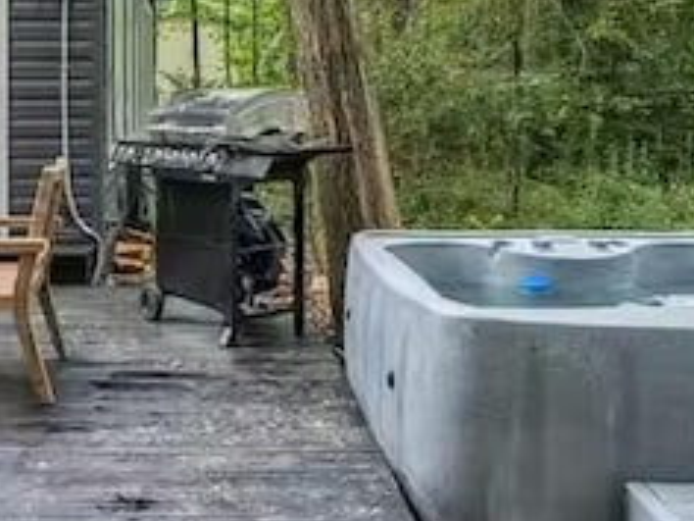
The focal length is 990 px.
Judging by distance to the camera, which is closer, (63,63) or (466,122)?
(63,63)

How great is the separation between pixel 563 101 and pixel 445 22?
1.40 meters

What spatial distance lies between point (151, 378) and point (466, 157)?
16.2ft

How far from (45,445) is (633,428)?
65.7 inches

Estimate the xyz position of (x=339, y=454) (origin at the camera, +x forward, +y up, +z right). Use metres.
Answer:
(3.11, -0.57, -0.03)

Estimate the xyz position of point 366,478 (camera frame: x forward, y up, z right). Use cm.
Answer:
(294, -60, 4)

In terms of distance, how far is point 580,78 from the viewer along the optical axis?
854cm

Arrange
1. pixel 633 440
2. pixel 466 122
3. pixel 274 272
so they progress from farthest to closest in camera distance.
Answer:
pixel 466 122
pixel 274 272
pixel 633 440

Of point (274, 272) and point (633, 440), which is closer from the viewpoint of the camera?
point (633, 440)

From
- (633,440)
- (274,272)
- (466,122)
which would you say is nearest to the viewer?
(633,440)

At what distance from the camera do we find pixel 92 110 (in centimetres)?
546

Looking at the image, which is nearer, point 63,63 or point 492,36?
point 63,63

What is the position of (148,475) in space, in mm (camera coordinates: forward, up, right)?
(2858, -599, -567)

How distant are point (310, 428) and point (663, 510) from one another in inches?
45.5

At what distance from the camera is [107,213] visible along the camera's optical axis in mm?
6088

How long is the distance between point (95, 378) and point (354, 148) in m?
1.60

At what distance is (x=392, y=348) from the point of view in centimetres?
311

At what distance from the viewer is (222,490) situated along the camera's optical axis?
9.14ft

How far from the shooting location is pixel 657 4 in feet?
29.1

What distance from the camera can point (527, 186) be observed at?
8079 mm

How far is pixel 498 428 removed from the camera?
2.68 metres

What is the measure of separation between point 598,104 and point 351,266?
199 inches

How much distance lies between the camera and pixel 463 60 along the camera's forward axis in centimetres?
842
